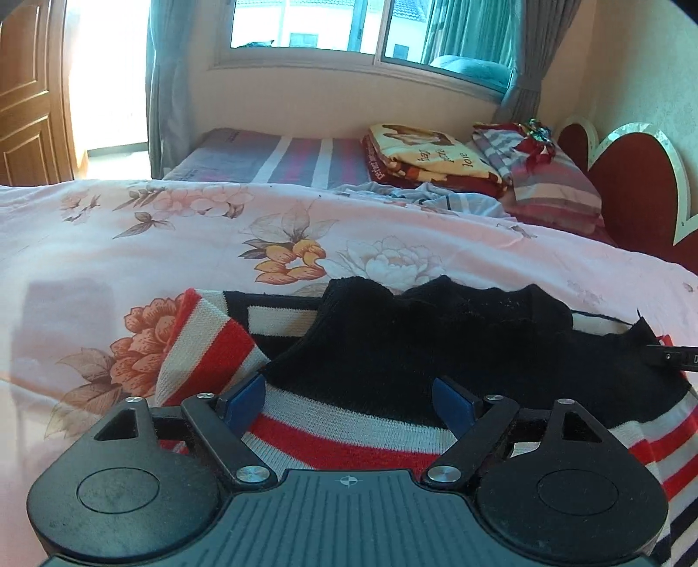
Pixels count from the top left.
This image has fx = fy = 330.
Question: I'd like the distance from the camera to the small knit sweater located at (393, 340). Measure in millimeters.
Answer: Approx. 191 millimeters.

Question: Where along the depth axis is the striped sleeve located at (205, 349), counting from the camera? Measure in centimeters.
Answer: Approx. 14.5 centimeters.

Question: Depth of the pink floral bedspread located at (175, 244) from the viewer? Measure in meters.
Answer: Approx. 0.251 meters.

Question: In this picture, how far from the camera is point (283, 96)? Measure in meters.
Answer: Approx. 1.385 meters.

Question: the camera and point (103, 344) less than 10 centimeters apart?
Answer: No.

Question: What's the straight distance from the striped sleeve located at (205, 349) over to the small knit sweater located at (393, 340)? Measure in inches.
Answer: Approx. 4.1 inches.

